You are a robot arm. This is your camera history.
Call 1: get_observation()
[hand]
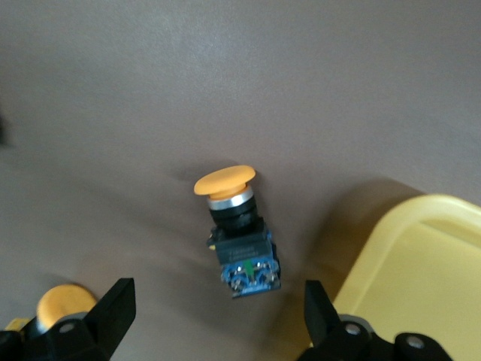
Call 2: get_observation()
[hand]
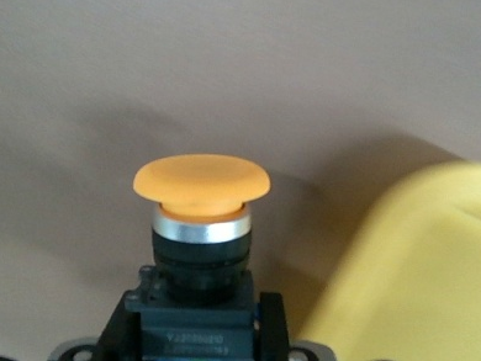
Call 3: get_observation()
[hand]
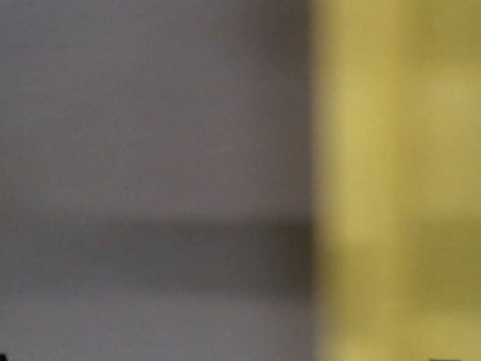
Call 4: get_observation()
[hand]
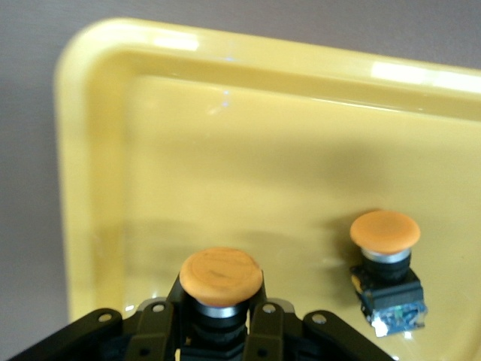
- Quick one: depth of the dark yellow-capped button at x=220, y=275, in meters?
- 0.130 m
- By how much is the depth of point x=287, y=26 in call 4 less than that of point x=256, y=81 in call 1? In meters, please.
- 0.024 m
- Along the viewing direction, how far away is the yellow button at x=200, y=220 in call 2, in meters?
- 0.128 m
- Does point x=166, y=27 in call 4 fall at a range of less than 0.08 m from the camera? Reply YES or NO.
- NO
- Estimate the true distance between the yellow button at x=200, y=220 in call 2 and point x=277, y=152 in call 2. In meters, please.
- 0.065 m
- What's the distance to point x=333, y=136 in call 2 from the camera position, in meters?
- 0.181 m
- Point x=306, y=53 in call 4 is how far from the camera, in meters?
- 0.147 m
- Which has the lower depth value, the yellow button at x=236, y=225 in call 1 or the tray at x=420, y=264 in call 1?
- the yellow button
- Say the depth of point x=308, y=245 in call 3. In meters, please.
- 0.246 m
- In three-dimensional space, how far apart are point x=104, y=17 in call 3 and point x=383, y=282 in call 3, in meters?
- 0.123 m
